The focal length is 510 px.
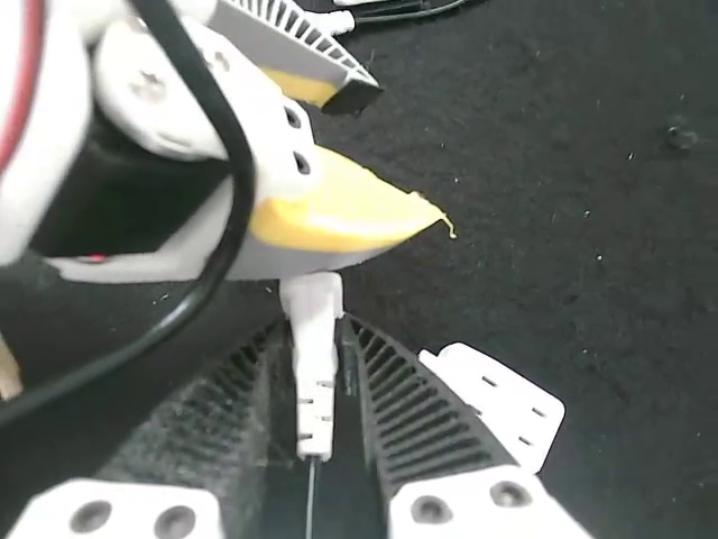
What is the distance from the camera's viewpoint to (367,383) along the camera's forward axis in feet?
0.345

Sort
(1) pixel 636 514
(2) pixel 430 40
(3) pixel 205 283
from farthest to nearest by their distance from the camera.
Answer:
(2) pixel 430 40 > (1) pixel 636 514 > (3) pixel 205 283

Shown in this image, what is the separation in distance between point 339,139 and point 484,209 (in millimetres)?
73

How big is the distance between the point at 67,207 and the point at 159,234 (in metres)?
0.018

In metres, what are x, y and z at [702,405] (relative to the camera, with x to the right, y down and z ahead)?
(0.150, 0.062, 0.218)

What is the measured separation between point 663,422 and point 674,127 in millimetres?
153

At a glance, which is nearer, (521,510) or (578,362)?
(521,510)

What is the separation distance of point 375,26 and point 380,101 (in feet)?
0.144

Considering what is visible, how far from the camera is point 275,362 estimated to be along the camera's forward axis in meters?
0.111

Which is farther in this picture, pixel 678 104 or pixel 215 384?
pixel 678 104

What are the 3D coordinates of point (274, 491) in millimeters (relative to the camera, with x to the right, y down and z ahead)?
(-28, 81, 180)

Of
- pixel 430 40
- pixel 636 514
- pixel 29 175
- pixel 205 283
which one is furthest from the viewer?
pixel 430 40

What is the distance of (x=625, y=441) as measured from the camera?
208 mm

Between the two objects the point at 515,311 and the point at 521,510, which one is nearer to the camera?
the point at 521,510

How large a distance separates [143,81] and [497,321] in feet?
0.587

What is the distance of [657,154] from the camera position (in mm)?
260

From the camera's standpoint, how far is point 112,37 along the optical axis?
0.069 m

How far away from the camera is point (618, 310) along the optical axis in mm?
227

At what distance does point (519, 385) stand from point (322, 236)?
125 millimetres

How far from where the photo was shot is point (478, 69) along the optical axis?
0.259 m

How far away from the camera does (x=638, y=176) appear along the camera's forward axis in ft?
0.831

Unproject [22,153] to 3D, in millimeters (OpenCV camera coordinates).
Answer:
(-42, -14, 64)

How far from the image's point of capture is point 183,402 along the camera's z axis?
0.311 feet
